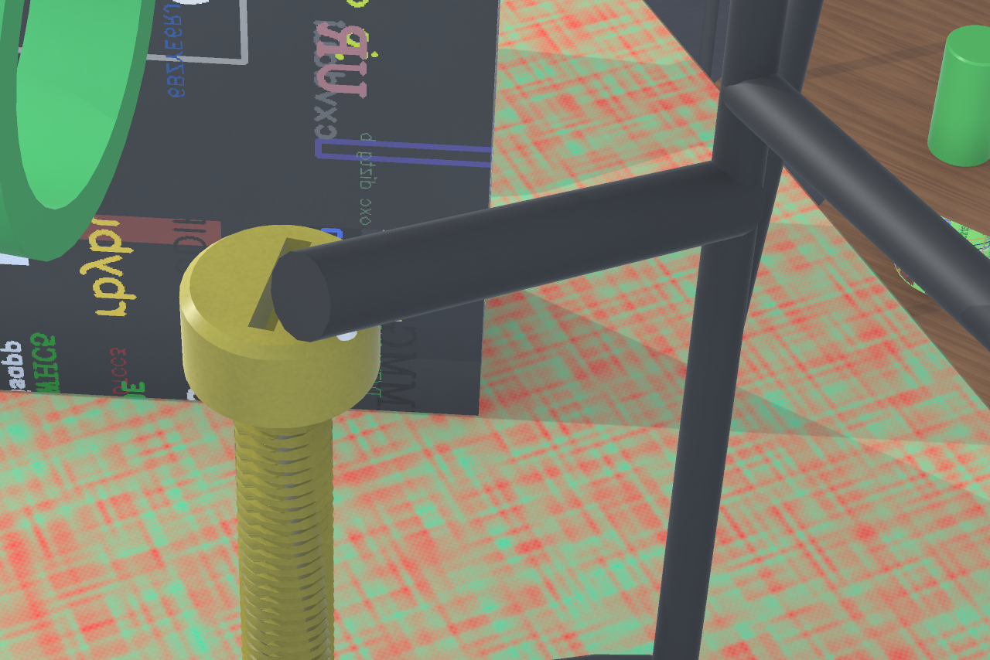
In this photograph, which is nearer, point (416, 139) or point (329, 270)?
point (329, 270)

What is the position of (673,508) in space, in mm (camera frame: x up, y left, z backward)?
(-33, -33, -505)

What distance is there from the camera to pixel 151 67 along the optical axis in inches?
25.60

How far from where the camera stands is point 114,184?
0.68 metres

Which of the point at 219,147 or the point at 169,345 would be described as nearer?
the point at 219,147

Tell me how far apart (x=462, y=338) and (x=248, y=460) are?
0.917ft

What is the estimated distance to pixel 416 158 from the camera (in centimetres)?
66.6

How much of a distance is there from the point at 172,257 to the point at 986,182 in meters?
1.09

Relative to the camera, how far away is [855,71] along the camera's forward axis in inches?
70.13

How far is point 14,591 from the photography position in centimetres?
67.5

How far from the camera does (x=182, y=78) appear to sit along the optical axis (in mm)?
652

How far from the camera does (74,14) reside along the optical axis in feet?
1.88

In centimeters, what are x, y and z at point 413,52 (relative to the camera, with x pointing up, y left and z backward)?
(6.6, 1.9, -64.4)

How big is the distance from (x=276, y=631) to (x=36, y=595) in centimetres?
23.4

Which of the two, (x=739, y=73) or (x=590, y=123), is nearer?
(x=739, y=73)

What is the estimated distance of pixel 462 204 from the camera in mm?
676
